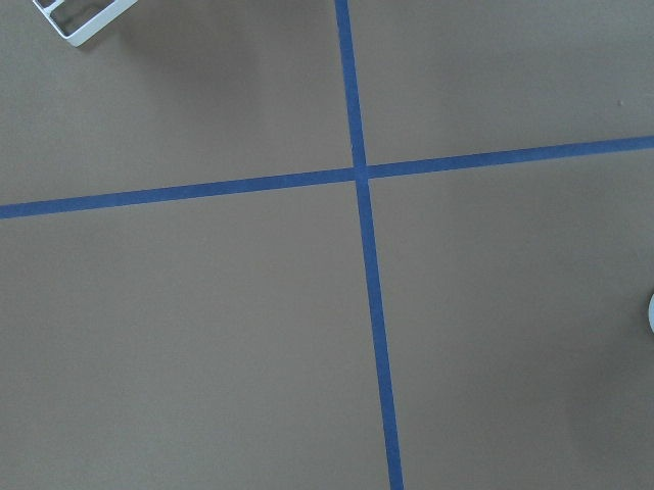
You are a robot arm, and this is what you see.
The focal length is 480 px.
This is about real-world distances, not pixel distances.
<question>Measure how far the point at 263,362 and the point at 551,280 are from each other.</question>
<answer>Approximately 0.230 m</answer>
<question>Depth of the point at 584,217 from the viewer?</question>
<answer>Approximately 0.367 m</answer>
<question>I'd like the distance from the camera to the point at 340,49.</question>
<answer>Approximately 0.365 m</answer>
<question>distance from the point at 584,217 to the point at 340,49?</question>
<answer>Approximately 0.228 m</answer>
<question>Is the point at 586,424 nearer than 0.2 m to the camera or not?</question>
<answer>No</answer>
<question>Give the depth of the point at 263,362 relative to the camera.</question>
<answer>Approximately 0.362 m</answer>
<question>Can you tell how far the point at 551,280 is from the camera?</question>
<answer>Approximately 0.366 m</answer>
